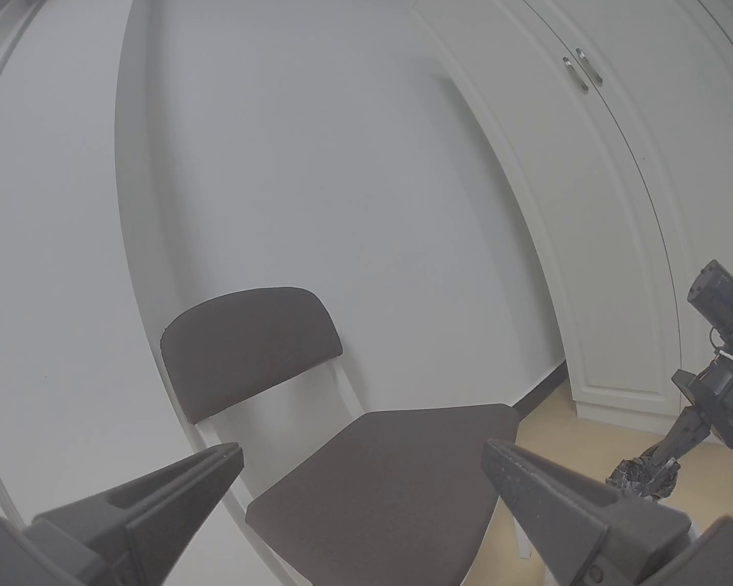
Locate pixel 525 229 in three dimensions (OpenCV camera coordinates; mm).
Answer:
(721, -296, 1089)

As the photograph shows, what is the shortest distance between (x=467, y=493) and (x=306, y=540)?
20.7cm

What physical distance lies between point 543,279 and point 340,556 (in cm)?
126.1

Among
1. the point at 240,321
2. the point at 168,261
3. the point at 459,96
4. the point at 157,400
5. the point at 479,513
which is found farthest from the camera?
the point at 459,96

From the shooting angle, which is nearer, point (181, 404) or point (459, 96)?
point (181, 404)

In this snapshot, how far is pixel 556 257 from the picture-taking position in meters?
0.732

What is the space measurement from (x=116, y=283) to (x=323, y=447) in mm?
511

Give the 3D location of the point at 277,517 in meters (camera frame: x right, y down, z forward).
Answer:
(-0.131, 0.330, 0.296)

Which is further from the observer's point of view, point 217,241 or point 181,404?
point 217,241

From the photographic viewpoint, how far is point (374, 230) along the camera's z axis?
84.7cm

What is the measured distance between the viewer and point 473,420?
0.401m

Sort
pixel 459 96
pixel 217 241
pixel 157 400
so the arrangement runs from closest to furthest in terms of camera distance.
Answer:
pixel 157 400
pixel 217 241
pixel 459 96

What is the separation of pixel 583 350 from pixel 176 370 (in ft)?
3.576

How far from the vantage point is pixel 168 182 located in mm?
659

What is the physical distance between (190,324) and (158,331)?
0.084m

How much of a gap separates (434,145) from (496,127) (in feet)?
0.943

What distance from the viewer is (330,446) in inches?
19.06

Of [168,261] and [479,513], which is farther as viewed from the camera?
[168,261]

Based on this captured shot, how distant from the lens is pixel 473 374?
0.891 metres

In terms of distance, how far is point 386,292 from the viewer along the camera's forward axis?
830 mm

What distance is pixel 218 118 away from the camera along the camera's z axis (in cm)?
73.5

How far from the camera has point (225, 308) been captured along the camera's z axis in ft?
1.548

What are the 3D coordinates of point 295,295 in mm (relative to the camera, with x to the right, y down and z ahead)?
(-166, 4, 606)
